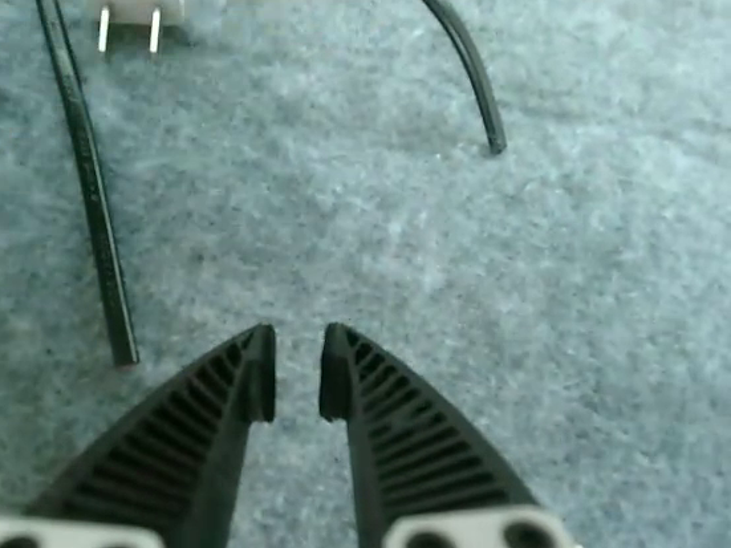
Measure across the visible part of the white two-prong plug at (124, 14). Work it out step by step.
Physical span ~ 2.5 cm
Edge pixels: (86, 14), (183, 14)
Apparent span = 183 - 86 = 97 px
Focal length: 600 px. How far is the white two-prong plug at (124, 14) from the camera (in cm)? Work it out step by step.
Distance from the camera = focal length * physical span / apparent span = 600 * 2.5 / 97 = 15.5 cm
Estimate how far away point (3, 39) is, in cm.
15.0
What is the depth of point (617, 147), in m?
0.172
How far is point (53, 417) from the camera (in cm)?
13.0
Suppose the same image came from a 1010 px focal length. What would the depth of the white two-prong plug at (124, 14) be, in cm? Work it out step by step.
Distance from the camera = focal length * physical span / apparent span = 1010 * 2.5 / 97 = 26.0 cm
